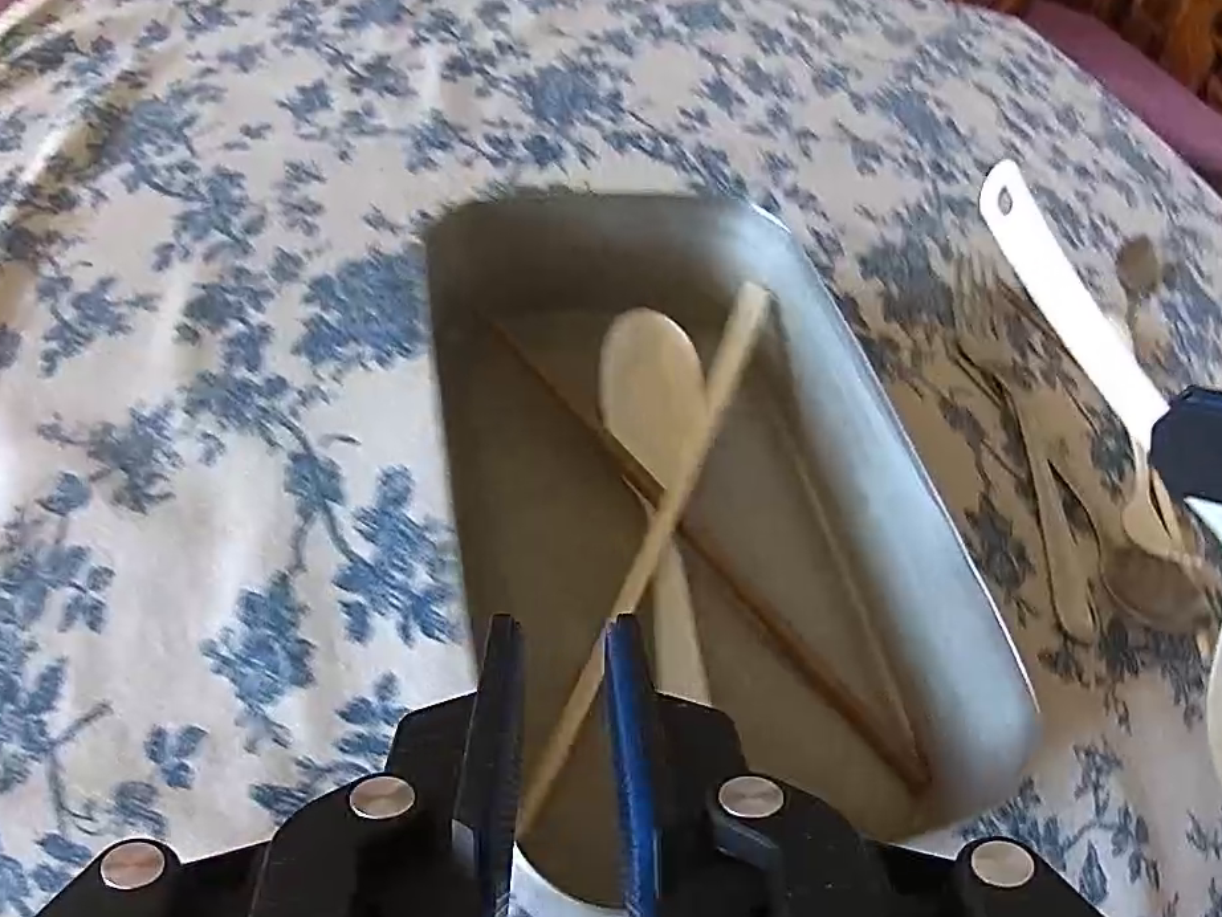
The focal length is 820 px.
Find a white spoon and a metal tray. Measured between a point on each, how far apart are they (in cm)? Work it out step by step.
White spoon: at (652, 406), depth ≈ 25.4 cm
Metal tray: at (815, 489), depth ≈ 25.7 cm
Difference across the image ≈ 6.0 cm
Depth difference = 25.7 - 25.4 = 0.3 cm
Total distance = √(difference across the image² + depth difference²) = √(6.0² + 0.3²) = 6.0 cm
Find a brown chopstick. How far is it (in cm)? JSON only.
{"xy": [638, 477], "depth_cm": 24.8}
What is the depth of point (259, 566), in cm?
22.0
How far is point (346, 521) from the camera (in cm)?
23.4
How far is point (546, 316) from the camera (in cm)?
28.6
